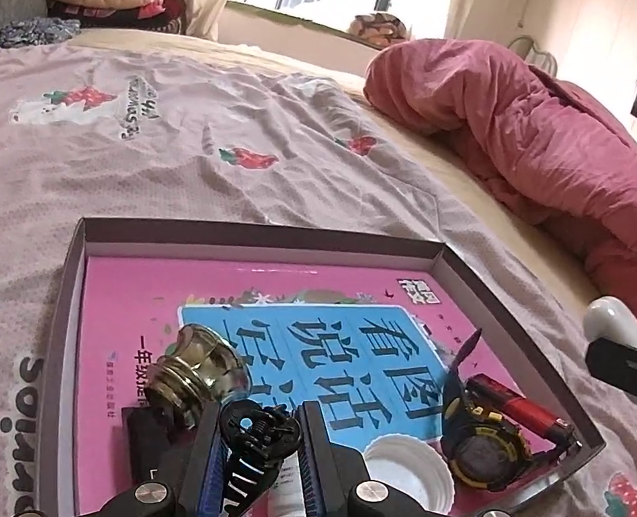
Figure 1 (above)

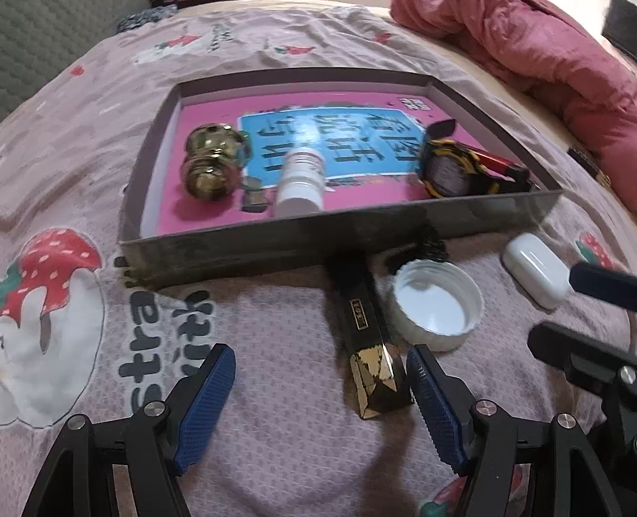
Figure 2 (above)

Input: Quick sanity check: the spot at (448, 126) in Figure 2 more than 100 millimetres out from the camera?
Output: yes
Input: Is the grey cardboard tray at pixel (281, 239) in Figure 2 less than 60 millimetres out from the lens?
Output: no
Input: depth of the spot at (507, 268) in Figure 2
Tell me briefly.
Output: Close to 179 millimetres.
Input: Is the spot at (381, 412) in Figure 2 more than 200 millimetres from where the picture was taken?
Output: no
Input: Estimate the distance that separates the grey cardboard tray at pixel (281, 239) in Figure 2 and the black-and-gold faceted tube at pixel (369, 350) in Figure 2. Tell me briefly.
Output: It comes to 65 millimetres.
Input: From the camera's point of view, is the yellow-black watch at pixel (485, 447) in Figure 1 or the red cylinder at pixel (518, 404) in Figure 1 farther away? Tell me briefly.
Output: Looks like the red cylinder.
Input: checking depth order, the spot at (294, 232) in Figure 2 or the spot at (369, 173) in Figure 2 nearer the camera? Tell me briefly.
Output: The spot at (294, 232) in Figure 2 is nearer.
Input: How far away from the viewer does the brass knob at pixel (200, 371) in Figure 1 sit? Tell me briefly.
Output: It's 158 millimetres away.
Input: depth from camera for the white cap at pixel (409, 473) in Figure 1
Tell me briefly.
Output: It's roughly 174 millimetres from the lens.
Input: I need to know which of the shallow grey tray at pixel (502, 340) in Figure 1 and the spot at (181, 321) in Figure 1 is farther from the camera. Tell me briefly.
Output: The shallow grey tray at pixel (502, 340) in Figure 1 is further.
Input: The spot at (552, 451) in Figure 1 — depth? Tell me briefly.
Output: Around 191 millimetres.
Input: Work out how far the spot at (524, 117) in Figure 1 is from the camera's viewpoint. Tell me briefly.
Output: 755 millimetres.
